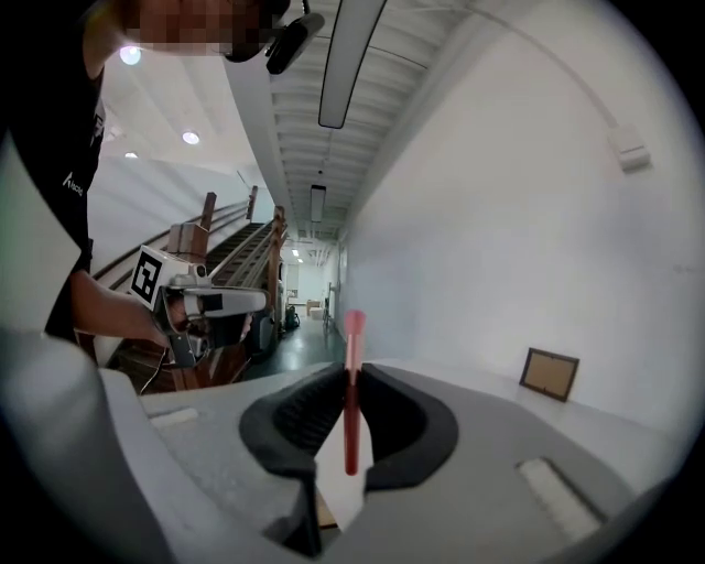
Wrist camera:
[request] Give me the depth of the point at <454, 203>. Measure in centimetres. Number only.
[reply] 69.3
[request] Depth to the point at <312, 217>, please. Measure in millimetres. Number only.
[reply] 3296
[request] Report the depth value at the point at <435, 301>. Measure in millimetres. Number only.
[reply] 814
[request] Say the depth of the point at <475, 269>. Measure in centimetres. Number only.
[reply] 58.6
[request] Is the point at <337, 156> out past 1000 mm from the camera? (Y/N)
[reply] Y
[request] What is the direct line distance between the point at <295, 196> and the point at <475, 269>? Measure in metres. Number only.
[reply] 3.339
